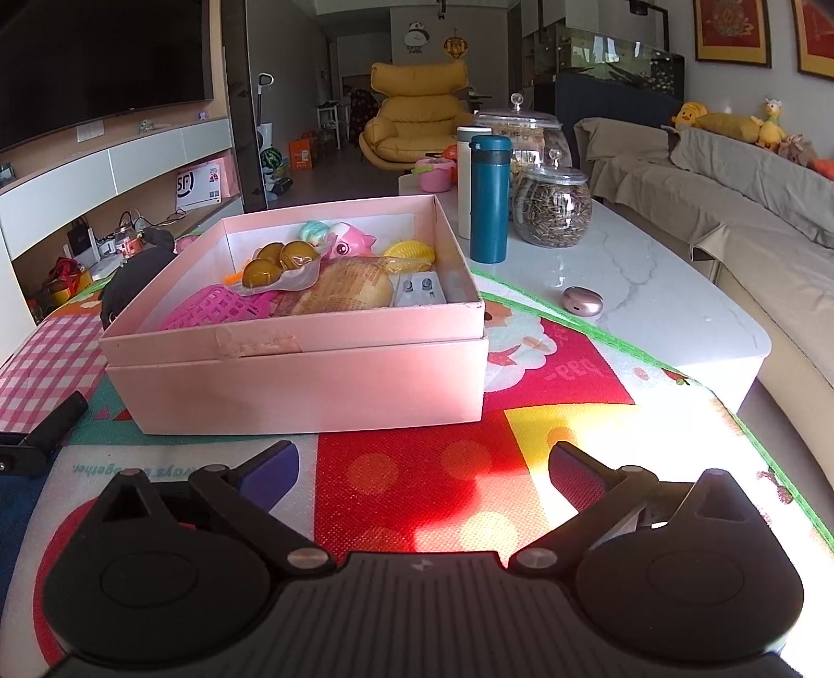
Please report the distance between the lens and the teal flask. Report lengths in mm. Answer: I'd estimate 581 millimetres.
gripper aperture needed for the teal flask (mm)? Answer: Close to 62 millimetres.
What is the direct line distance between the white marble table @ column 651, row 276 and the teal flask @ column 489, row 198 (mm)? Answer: approx 330 millimetres
